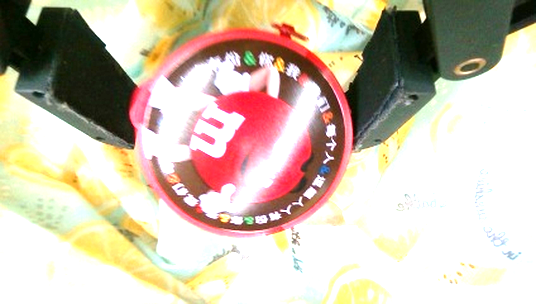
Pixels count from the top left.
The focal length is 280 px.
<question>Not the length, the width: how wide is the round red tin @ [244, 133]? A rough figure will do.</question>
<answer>about 6 centimeters</answer>
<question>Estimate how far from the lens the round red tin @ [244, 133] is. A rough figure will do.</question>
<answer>about 8 centimeters</answer>
